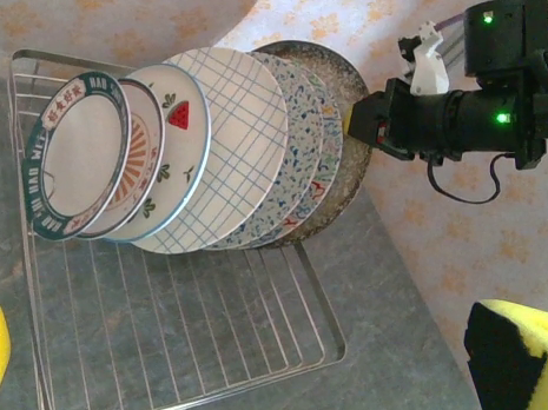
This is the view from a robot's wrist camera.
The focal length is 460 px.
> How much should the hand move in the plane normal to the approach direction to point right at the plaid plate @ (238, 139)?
Right 0.2 centimetres and down 13.5 centimetres
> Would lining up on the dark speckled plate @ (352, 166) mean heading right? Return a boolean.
True
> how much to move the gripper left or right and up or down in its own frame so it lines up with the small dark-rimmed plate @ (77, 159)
Left 16.7 centimetres and down 14.5 centimetres
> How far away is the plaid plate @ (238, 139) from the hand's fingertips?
41.7 centimetres
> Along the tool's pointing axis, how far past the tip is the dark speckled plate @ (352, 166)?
39.6 centimetres
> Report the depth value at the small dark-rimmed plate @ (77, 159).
48.6 centimetres
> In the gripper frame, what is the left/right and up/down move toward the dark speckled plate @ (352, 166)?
Right 13.1 centimetres and down 16.8 centimetres
